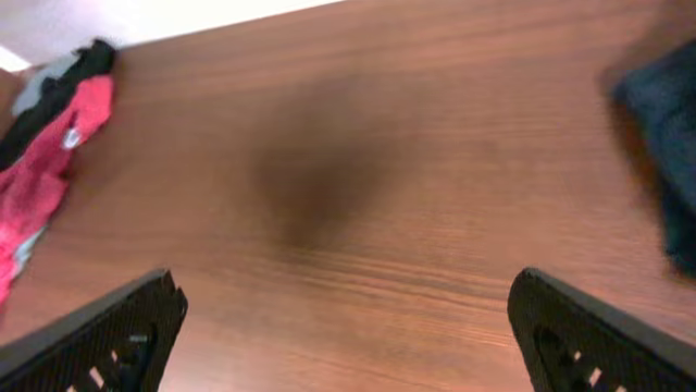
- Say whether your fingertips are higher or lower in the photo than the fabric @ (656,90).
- lower
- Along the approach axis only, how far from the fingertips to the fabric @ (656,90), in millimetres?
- 232 millimetres
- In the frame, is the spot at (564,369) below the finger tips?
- yes
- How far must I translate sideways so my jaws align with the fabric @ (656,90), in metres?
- 0.258 metres to the right
